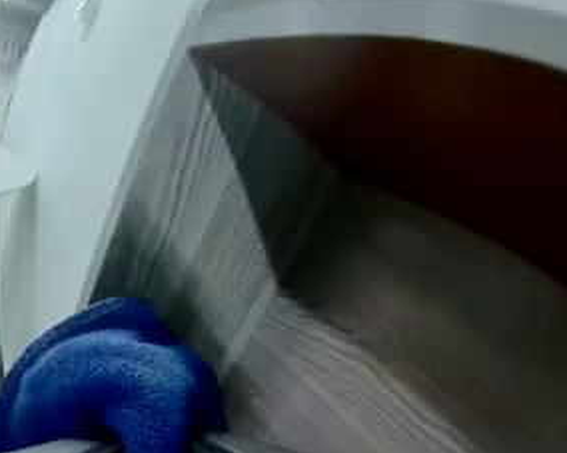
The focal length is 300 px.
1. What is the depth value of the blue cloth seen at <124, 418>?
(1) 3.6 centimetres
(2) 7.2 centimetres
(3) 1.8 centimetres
(2) 7.2 centimetres
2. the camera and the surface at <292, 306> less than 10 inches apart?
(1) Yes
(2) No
(1) Yes
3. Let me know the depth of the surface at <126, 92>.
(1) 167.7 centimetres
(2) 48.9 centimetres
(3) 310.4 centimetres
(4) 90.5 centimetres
(2) 48.9 centimetres
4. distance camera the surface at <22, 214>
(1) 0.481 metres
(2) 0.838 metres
(2) 0.838 metres
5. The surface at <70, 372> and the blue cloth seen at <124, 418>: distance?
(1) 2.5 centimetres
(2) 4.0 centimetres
(1) 2.5 centimetres
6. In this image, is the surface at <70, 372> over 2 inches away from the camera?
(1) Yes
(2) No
(1) Yes
